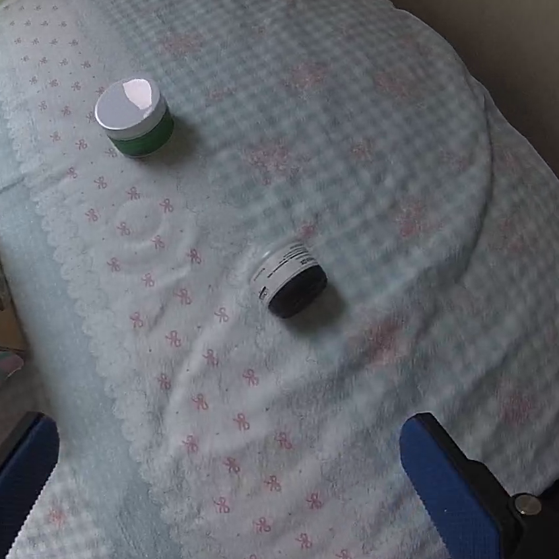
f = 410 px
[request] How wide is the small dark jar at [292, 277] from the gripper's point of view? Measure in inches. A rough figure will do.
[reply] My estimate is 2 in.
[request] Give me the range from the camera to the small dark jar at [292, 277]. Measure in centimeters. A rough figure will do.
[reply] Depth: 30 cm.
